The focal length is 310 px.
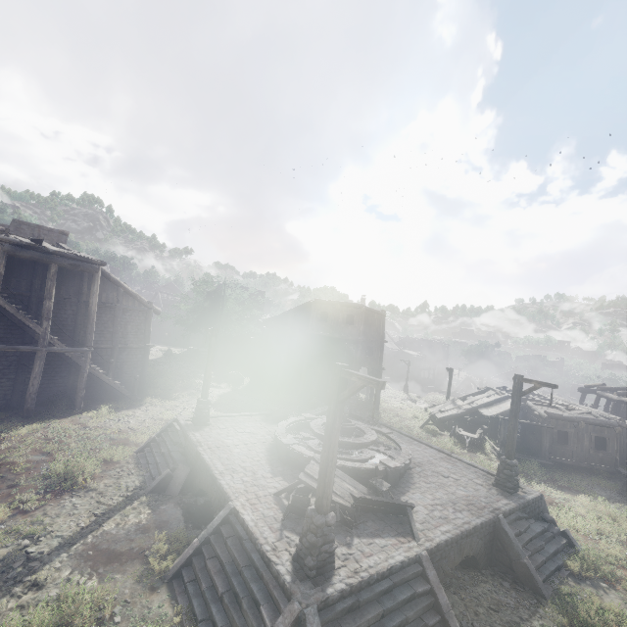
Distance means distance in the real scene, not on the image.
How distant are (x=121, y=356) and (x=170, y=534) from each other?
1697 centimetres

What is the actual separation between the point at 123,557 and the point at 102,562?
1.66 feet

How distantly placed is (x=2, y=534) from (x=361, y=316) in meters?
24.1

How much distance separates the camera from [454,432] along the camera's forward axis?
82.9 ft

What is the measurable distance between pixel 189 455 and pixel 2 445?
8.46m

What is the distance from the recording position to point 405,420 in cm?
2769

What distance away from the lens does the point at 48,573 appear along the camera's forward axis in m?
7.91

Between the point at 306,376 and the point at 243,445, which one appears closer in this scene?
the point at 243,445

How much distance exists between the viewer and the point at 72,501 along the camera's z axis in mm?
10852

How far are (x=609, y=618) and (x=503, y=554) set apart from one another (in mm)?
2618

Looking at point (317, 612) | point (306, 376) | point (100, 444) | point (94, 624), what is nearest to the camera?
point (317, 612)

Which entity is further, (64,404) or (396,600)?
(64,404)

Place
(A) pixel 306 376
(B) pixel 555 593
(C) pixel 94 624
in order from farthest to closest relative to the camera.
(A) pixel 306 376
(B) pixel 555 593
(C) pixel 94 624

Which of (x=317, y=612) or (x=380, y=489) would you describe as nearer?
(x=317, y=612)

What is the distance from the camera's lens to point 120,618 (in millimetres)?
7062

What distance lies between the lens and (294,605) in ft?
20.6

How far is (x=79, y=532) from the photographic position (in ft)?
31.1

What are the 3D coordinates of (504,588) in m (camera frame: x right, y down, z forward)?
(5.87, 8.47, 9.66)

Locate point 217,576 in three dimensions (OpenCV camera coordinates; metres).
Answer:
(-2.39, 6.51, 7.75)

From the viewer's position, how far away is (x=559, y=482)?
18.7 metres

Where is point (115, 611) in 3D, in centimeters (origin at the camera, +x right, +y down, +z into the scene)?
(-455, 684, 718)

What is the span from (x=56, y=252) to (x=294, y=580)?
1908 cm

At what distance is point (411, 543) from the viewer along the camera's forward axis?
8.82 metres
